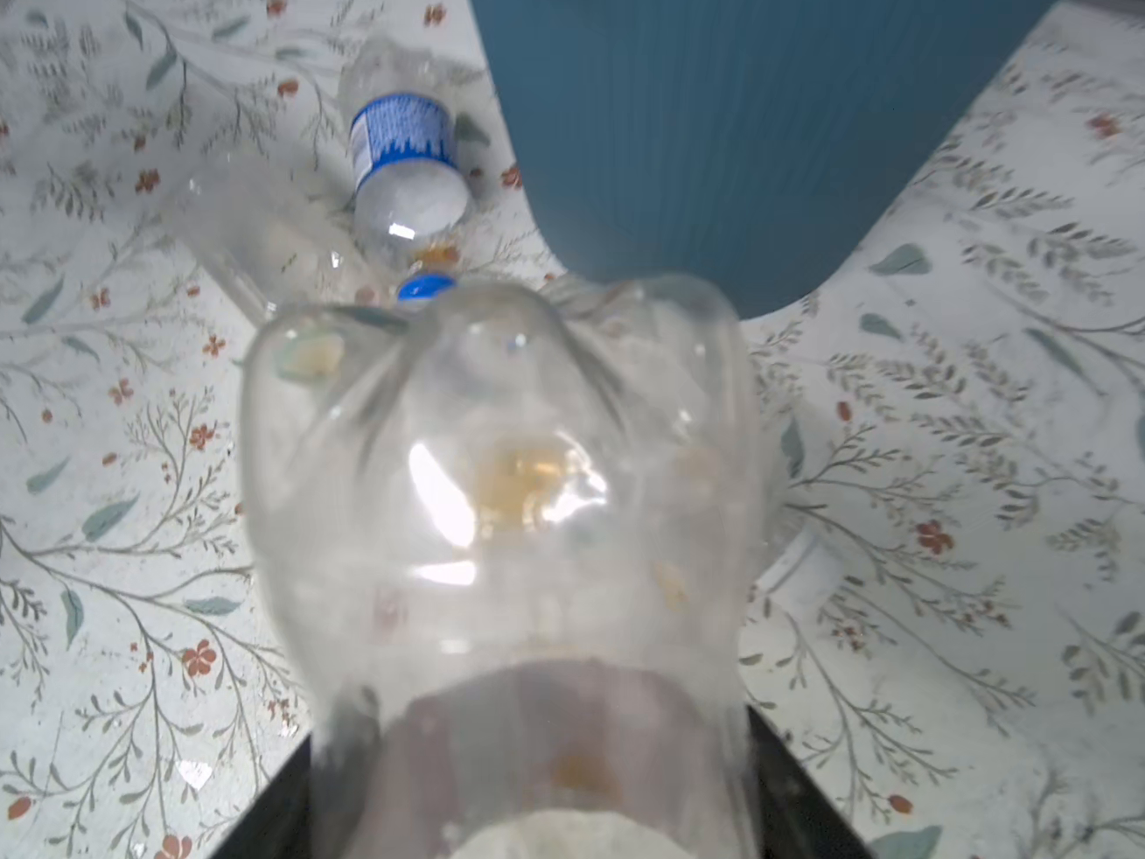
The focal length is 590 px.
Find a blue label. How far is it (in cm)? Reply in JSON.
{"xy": [406, 126], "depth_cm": 29.3}
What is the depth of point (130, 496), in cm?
30.4
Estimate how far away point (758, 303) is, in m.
0.290
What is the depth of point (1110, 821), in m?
0.224
